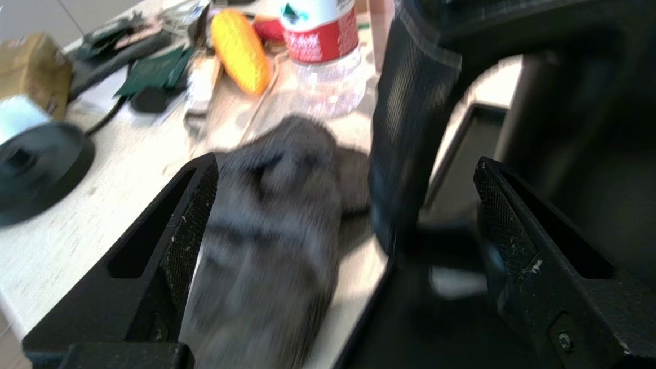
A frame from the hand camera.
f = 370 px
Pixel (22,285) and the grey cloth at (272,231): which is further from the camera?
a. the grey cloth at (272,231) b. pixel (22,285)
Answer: b
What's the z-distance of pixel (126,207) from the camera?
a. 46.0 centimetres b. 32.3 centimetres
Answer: b
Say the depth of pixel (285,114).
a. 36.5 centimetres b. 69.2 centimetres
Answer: a
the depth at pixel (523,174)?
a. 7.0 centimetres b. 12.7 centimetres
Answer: b
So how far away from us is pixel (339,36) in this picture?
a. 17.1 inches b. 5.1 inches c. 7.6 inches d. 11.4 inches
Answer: d
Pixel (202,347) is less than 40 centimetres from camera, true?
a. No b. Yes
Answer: b
